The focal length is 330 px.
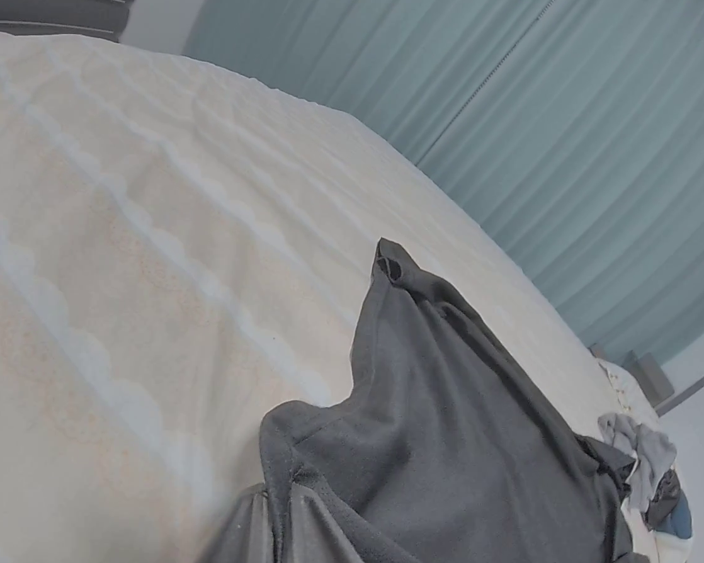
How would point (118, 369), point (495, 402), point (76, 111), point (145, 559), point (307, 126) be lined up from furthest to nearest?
point (307, 126) > point (495, 402) > point (76, 111) > point (118, 369) > point (145, 559)

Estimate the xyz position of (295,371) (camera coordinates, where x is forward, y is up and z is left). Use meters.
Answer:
(0.161, -0.046, 0.028)

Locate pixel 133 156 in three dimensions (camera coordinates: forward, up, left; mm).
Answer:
(195, 96, 151)

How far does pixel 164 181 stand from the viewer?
198mm

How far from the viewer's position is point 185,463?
95 mm

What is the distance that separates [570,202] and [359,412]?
5.416 ft

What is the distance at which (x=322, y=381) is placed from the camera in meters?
0.169

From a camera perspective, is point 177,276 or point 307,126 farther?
point 307,126

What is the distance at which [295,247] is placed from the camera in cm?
24.5

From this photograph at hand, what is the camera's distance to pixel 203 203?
209mm

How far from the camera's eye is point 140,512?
0.074 metres

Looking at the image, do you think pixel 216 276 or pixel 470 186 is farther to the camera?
pixel 470 186

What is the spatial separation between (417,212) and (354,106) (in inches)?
47.67

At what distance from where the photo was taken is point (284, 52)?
156.6cm

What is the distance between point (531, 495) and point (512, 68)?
164.1 centimetres

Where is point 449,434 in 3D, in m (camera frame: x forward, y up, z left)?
(0.204, -0.099, -0.068)

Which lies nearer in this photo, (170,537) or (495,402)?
(170,537)

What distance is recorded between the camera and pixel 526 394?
1.028 feet

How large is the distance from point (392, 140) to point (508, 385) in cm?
147.6

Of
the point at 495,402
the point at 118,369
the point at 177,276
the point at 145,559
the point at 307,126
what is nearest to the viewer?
the point at 145,559

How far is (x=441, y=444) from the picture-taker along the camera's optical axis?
19.2cm

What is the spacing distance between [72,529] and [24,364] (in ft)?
0.201

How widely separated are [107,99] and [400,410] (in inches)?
13.91
